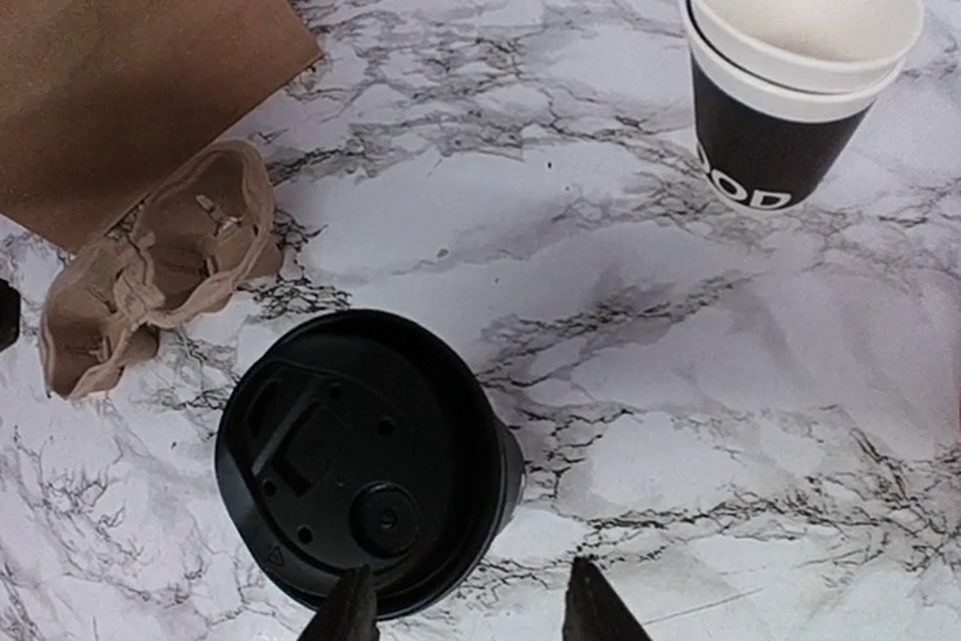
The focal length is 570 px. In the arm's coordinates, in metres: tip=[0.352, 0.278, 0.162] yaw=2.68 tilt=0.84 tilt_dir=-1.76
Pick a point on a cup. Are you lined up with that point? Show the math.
Cup: pixel (366, 453)
Spot straight below the gripper: (564, 537)
Gap right in the image ~ -0.036 m
Gap up in the image ~ 0.029 m
Image right, in the arm's axes = (cos(yaw), sin(yaw)) = (cos(2.68), sin(2.68)) = (-0.895, 0.445)
Image up, in the arm's axes = (-sin(yaw), cos(yaw)) = (-0.445, -0.895)
Move = gap right * image right + gap up * image up = -0.036 * (-0.895, 0.445) + 0.029 * (-0.445, -0.895) = (0.019, -0.042) m
Target = tip + move = (0.352, 0.278) + (0.019, -0.042) = (0.371, 0.236) m
Length of the move = sqrt(0.019**2 + (-0.042)**2) = 0.046 m
Lined up (within 0.02 m)? 0.046 >= 0.02, so no
